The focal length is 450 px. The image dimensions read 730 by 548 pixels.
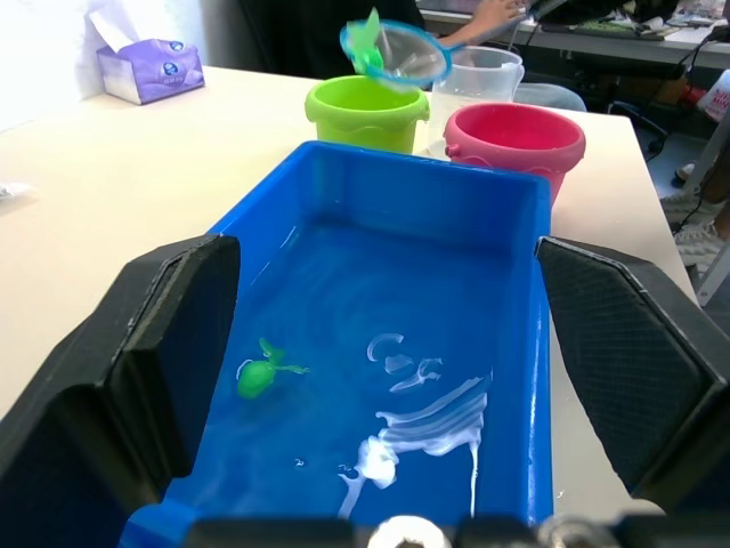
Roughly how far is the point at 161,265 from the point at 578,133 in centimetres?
37.5

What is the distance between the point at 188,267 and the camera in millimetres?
70

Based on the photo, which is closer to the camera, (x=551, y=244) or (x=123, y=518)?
(x=123, y=518)

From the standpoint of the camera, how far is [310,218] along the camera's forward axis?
379 millimetres

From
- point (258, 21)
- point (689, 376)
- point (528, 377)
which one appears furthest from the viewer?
point (258, 21)

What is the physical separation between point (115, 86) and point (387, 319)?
0.629 m

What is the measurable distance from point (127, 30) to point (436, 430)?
78.6 cm

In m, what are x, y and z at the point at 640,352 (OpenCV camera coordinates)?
(0.041, 0.011, 0.065)

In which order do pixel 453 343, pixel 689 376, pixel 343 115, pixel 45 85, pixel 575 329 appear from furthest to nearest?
pixel 45 85 > pixel 343 115 > pixel 453 343 > pixel 575 329 > pixel 689 376

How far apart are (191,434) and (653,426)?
6.9cm

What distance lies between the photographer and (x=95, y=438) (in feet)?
0.185

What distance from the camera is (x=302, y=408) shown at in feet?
0.801

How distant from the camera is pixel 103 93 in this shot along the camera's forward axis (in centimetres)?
70.6

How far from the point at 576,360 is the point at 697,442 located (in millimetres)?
25

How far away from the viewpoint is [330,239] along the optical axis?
36.8 centimetres

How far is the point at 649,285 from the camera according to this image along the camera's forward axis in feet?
0.220

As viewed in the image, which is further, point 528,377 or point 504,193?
point 504,193

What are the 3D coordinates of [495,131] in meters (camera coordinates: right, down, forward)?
(0.125, -0.133, 0.414)

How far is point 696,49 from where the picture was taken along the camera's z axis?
37.57 inches

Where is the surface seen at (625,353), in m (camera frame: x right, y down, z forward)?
(0.041, 0.012, 0.068)

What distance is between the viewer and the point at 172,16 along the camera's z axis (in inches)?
31.81

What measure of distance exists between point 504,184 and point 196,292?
29.1cm

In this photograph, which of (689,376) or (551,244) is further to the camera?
(551,244)
